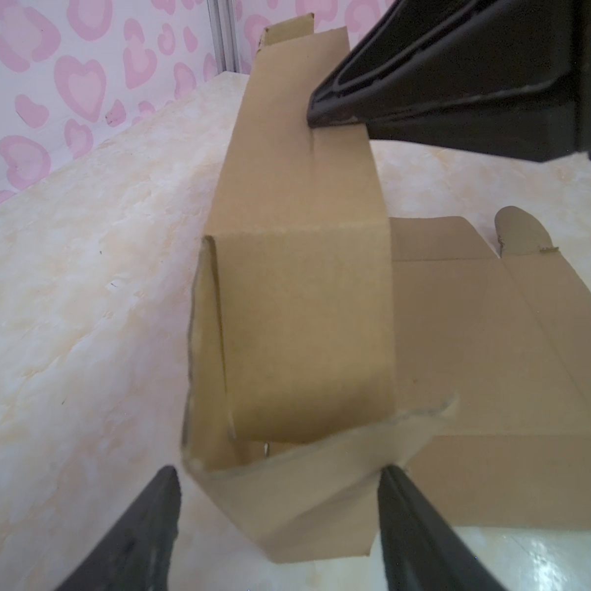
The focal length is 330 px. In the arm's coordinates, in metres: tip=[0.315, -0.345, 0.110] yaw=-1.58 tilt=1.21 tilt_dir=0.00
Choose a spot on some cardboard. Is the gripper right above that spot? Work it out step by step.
Cardboard: at (505, 337)
Where the gripper would land: (288, 543)
Error right in the image ~ 0.156 m
Error up in the image ~ 0.109 m
Image right, in the arm's axes = (cos(yaw), sin(yaw)) = (cos(-1.58), sin(-1.58)) = (-0.009, -1.000)
Image up, in the arm's axes = (-sin(yaw), cos(yaw)) = (1.000, -0.009)
Move = error right * image right + error up * image up = 0.156 * (-0.009, -1.000) + 0.109 * (1.000, -0.009) = (0.108, -0.157) m
Target = tip + move = (0.315, -0.345) + (0.108, -0.157) = (0.423, -0.502) m
Distance to move = sqrt(0.108**2 + (-0.157)**2) = 0.191 m
Lined up (within 0.02 m)? 0.191 >= 0.02, so no
